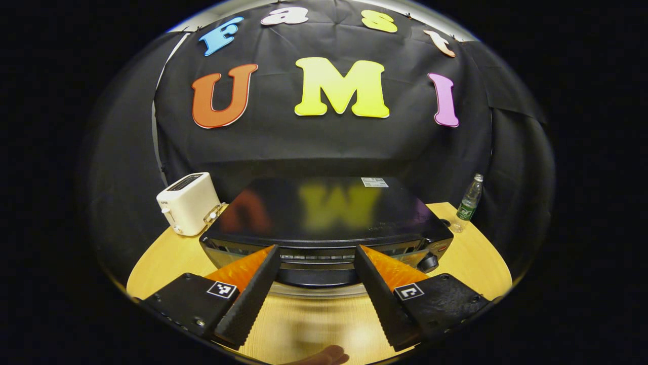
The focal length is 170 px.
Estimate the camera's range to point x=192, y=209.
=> 34.0 cm
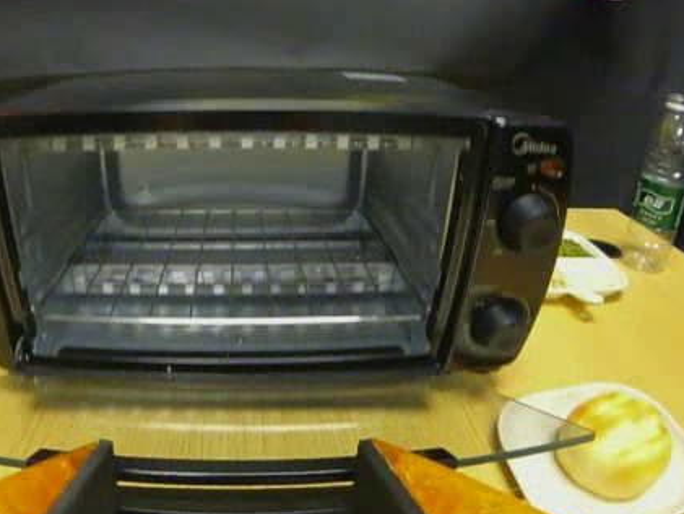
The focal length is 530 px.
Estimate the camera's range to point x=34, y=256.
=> 26.5 cm
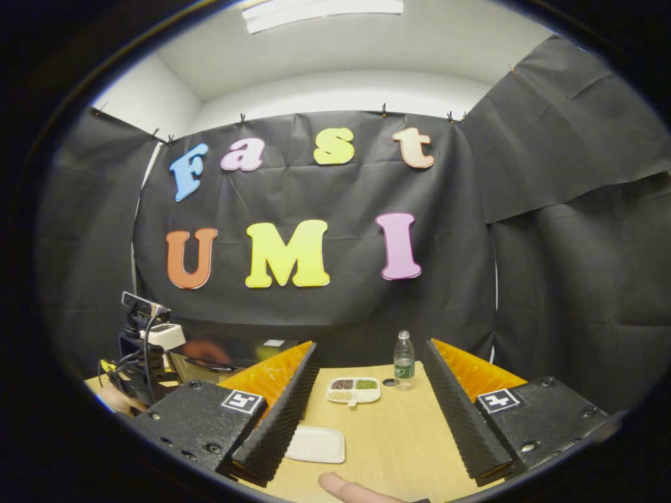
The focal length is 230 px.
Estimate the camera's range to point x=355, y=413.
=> 45.6 cm
